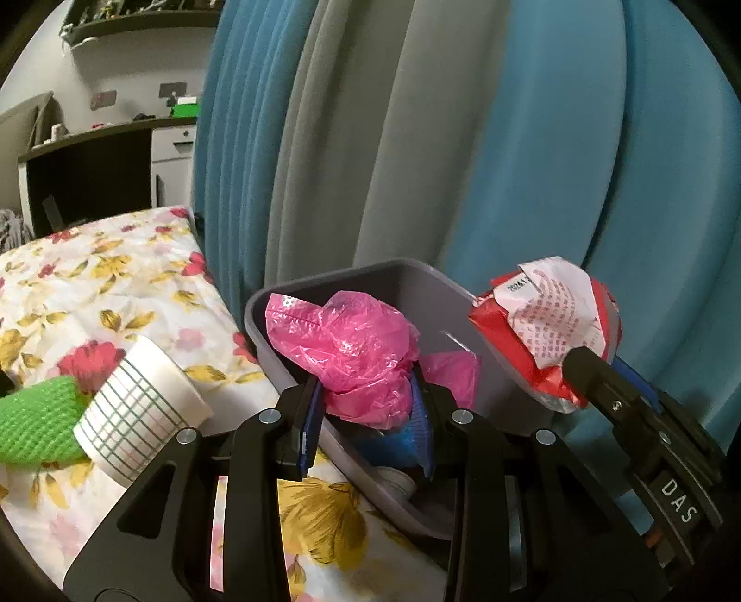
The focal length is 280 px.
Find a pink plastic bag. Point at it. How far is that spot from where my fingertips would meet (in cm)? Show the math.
Where the fingertips would meet: at (367, 369), depth: about 13.1 cm
Pink plastic bag: at (359, 343), depth: about 9.8 cm
Ahead = object depth - fingertip depth = 9.8 - 13.1 = -3.3 cm
Right of the fingertips: about -0.3 cm
Down from the fingertips: about -1.8 cm
Total distance = sqrt(ahead^2 + right^2 + down^2) = sqrt((-3.3)^2 + (-0.3)^2 + (-1.8)^2) = 3.8 cm
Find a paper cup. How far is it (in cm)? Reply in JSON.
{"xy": [147, 400], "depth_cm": 10.1}
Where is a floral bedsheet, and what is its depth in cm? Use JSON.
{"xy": [142, 283], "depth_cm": 23.7}
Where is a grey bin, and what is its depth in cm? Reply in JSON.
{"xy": [438, 306], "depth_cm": 33.0}
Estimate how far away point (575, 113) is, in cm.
16.4
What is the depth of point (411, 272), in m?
0.336
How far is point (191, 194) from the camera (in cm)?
100.2
